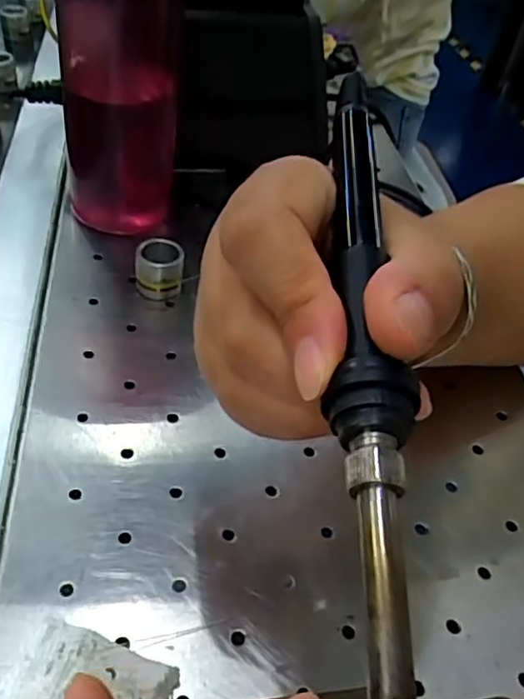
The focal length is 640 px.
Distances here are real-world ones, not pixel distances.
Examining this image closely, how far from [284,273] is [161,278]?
18.5 centimetres

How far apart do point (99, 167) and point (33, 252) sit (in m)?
0.085

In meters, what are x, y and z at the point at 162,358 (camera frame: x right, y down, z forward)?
(-0.049, 0.004, 0.309)

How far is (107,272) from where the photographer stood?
35.0 cm

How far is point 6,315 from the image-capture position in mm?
315

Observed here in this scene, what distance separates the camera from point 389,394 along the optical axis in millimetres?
153

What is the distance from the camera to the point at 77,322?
12.62 inches

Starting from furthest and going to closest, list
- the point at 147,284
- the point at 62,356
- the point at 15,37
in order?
the point at 15,37 > the point at 147,284 > the point at 62,356

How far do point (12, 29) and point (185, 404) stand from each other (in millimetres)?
585

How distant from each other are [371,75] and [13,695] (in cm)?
87.5

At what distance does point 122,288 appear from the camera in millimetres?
344

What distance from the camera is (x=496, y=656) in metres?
0.230

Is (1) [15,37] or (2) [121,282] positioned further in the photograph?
(1) [15,37]

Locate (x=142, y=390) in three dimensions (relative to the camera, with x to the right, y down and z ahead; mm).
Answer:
(-55, 19, 292)

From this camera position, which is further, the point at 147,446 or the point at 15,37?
the point at 15,37

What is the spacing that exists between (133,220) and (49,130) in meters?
0.112

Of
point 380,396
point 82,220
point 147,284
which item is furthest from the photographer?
point 82,220

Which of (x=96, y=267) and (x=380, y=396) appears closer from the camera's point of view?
(x=380, y=396)

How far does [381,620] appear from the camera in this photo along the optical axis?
0.433ft

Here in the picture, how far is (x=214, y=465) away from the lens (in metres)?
0.271

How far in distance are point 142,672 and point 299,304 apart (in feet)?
0.422

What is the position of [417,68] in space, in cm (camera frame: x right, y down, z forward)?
(22.3, -40.3, 93.9)

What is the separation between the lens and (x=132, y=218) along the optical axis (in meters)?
0.390
